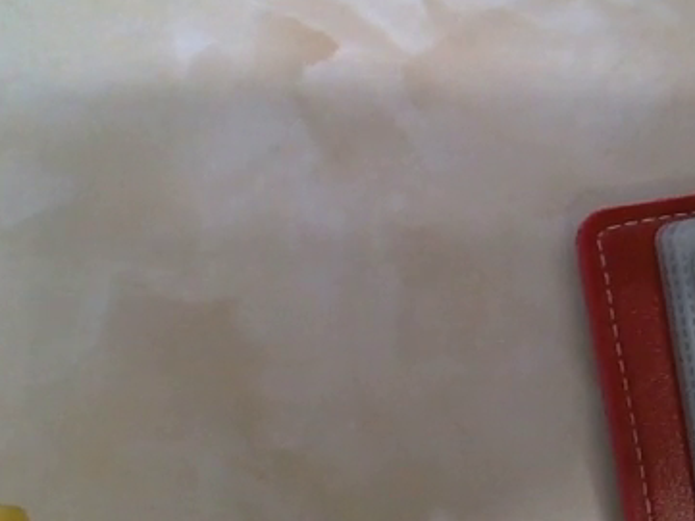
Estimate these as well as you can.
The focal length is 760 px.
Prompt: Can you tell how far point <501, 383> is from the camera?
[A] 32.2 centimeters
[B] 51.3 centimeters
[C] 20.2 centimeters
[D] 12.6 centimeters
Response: D

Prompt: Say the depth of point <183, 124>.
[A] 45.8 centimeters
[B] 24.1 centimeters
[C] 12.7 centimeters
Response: C

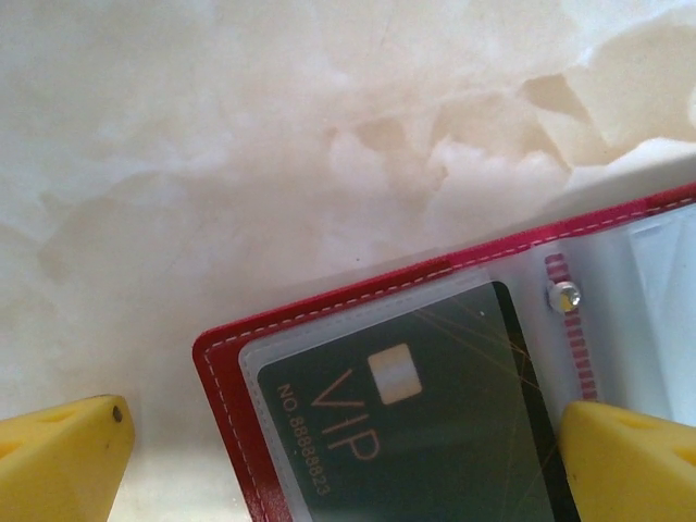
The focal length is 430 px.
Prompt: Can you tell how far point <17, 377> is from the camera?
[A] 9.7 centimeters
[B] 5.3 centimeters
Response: A

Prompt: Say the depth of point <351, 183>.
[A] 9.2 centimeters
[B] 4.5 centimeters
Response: A

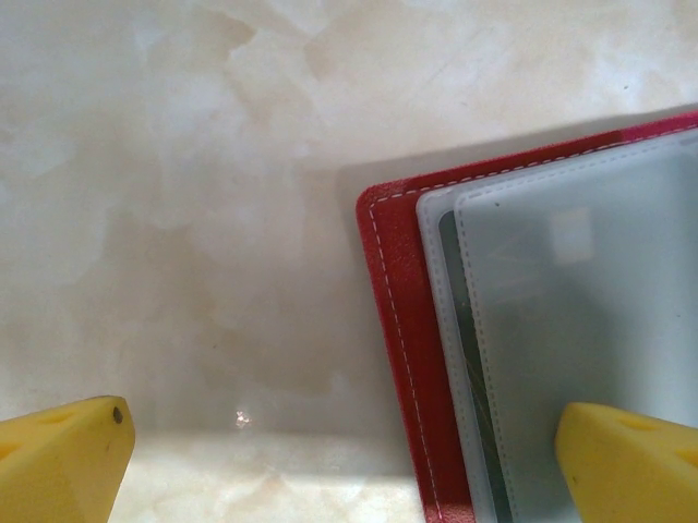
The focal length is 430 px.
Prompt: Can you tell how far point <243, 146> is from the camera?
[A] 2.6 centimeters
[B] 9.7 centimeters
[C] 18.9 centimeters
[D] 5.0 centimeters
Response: B

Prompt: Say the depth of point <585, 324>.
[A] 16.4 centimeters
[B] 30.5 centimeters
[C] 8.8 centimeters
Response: C

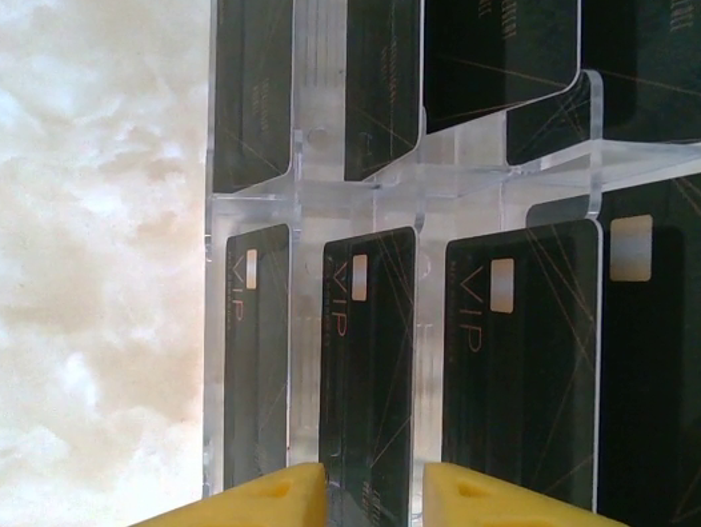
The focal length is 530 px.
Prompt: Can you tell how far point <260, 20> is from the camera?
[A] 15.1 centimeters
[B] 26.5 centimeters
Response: A

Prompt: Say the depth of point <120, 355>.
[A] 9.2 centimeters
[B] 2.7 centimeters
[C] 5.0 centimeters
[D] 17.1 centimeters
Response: D

